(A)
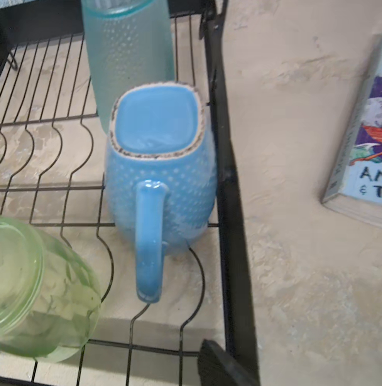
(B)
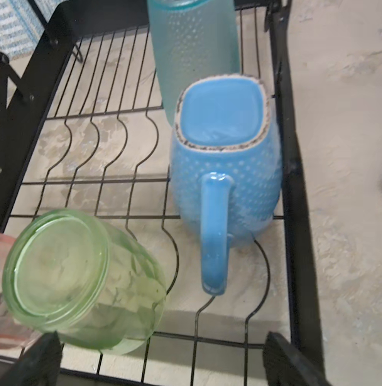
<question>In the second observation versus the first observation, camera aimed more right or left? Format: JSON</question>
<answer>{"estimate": "left"}</answer>
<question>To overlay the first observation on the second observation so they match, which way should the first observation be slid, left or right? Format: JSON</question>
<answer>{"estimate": "right"}</answer>
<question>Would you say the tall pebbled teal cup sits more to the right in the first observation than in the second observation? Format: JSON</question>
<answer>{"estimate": "no"}</answer>
